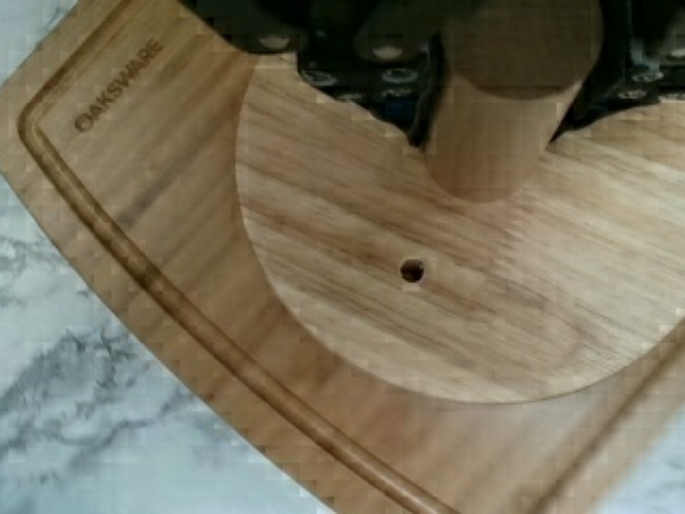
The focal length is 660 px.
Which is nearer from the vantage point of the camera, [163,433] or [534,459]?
[534,459]

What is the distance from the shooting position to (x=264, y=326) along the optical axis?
0.263 m

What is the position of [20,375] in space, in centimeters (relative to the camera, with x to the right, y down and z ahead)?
(-13.9, 5.1, 28.9)

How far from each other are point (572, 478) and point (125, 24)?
25.7 cm

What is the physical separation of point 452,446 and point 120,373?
5.57 inches

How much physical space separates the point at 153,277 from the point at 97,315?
0.039m

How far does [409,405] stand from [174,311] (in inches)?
3.96

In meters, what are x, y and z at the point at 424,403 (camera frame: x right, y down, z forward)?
(0.032, 0.057, 0.255)

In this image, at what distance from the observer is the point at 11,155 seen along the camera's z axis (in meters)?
0.279

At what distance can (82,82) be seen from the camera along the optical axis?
280 millimetres

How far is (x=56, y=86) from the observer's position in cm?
28.1

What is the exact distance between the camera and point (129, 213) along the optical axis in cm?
27.1

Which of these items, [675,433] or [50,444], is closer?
[675,433]

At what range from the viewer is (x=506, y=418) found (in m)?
0.252

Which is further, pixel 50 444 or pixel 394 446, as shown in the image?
pixel 50 444

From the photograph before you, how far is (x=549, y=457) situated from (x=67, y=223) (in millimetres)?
212

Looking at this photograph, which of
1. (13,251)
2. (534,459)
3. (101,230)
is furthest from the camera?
(13,251)

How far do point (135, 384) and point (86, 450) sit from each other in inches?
1.36

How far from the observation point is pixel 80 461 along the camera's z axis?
28.2 centimetres

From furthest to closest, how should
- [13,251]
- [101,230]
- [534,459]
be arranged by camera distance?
[13,251] → [101,230] → [534,459]

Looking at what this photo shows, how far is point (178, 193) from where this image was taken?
10.65 inches

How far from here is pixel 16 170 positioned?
0.912ft

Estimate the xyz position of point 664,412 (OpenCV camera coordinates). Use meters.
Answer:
(0.121, 0.059, 0.249)
